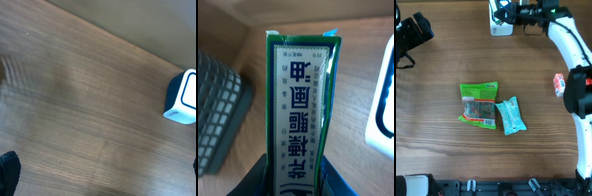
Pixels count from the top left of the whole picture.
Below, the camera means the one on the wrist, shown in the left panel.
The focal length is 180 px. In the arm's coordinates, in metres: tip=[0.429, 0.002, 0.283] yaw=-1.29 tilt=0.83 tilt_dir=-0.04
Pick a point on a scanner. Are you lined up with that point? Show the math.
Scanner: at (189, 97)
Spot straight below the gripper: (60, 157)
Offset right in the image ≈ 0.285 m
Offset up in the image ≈ 0.140 m
Image right, in the arm's axes = (cos(yaw), sin(yaw)) = (cos(-1.29), sin(-1.29)) = (0.277, -0.961)
Image up, in the arm's axes = (-sin(yaw), cos(yaw)) = (0.961, 0.277)
Move = offset right * image right + offset up * image up = 0.285 * (0.277, -0.961) + 0.140 * (0.961, 0.277) = (0.213, -0.235) m
Goal = tip + move = (0.429, 0.002) + (0.213, -0.235) = (0.642, -0.233) m
Length of the move = sqrt(0.213^2 + (-0.235)^2) = 0.317 m
Lined up (within 0.02 m)? 0.317 >= 0.02, so no
